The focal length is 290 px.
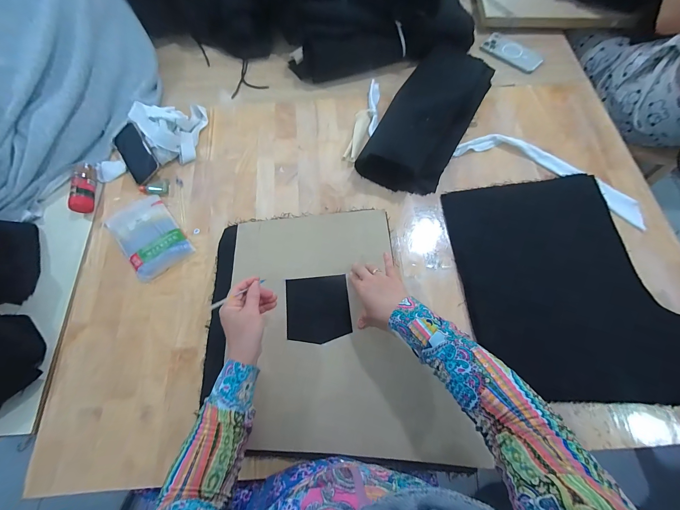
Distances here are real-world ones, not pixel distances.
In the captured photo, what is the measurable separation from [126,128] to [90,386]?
531 mm

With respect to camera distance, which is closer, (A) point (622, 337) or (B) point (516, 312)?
(A) point (622, 337)

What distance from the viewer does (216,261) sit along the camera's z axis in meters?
0.571

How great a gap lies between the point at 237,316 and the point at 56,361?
1.265ft

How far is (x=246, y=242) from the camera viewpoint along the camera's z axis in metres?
0.571

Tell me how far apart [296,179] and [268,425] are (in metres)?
0.484

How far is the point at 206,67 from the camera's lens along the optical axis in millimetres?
786

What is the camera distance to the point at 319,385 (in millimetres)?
484

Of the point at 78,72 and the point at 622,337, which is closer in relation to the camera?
the point at 622,337

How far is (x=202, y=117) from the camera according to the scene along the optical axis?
27.75 inches

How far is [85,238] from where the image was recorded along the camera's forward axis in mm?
600

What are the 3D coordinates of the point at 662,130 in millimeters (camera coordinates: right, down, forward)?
(851, -327, 753)

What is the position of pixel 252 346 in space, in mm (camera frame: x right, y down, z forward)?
(-130, 135, 423)

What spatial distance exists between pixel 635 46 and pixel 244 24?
3.481 feet

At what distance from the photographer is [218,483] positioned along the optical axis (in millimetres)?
355

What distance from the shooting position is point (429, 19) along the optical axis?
719 millimetres

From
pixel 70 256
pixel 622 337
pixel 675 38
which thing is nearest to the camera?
pixel 622 337

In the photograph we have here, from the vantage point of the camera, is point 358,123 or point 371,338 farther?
point 358,123

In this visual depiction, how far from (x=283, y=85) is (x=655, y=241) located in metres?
0.903

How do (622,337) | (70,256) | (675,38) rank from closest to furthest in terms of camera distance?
1. (622,337)
2. (70,256)
3. (675,38)

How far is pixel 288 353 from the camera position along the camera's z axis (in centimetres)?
49.6

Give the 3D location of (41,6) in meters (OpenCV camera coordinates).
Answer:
(-0.627, -0.521, 0.599)

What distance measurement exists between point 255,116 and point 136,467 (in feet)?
2.424
